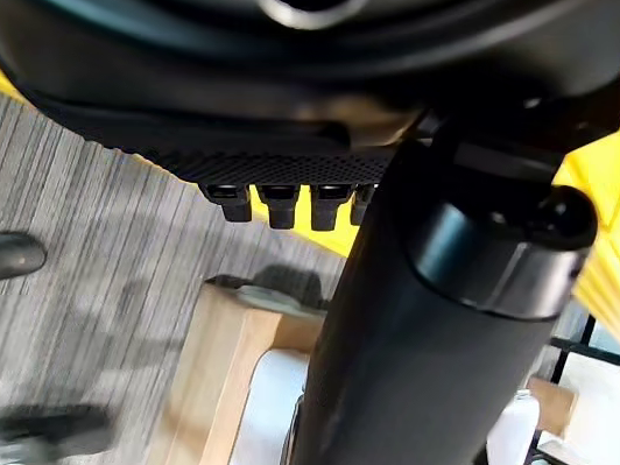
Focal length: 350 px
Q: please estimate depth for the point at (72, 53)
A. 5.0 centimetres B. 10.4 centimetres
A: A.
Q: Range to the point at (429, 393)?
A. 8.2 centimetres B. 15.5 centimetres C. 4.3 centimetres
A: A.
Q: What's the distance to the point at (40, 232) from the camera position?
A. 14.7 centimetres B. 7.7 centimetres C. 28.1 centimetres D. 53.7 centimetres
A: D.
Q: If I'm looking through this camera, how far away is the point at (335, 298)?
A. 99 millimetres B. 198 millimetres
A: A.
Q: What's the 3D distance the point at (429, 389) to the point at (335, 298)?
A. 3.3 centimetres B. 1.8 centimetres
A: A.
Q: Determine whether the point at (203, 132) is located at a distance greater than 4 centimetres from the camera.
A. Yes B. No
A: A.
